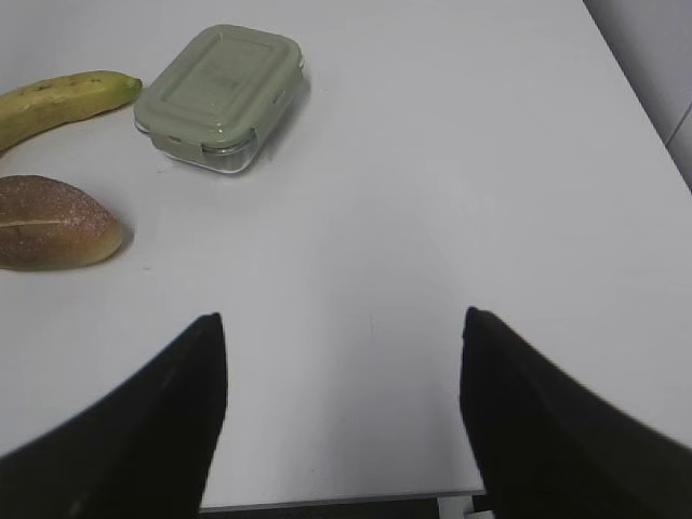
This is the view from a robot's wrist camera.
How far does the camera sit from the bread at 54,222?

36.2 centimetres.

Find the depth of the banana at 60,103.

47.1 centimetres.

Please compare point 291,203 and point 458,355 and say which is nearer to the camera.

Point 458,355.

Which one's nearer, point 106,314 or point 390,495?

Point 390,495.

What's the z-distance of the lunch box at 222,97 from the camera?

42.1 centimetres.

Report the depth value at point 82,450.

7.0 centimetres.

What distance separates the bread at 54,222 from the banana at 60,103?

16.4 centimetres.

